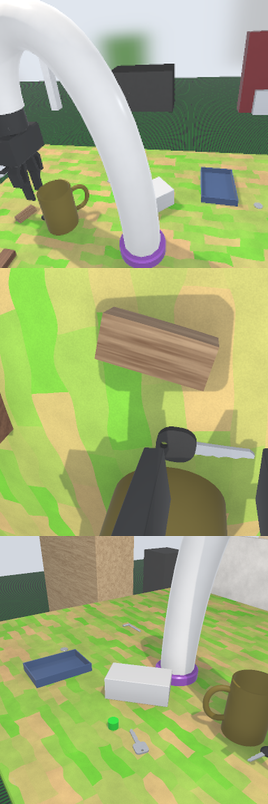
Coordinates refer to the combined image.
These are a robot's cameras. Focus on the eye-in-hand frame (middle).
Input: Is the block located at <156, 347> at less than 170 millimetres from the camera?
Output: Yes
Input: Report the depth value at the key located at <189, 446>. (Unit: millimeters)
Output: Around 129 millimetres
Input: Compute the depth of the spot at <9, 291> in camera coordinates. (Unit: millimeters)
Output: Around 117 millimetres
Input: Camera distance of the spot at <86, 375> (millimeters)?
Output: Around 127 millimetres
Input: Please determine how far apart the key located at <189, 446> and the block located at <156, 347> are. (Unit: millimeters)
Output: Around 55 millimetres
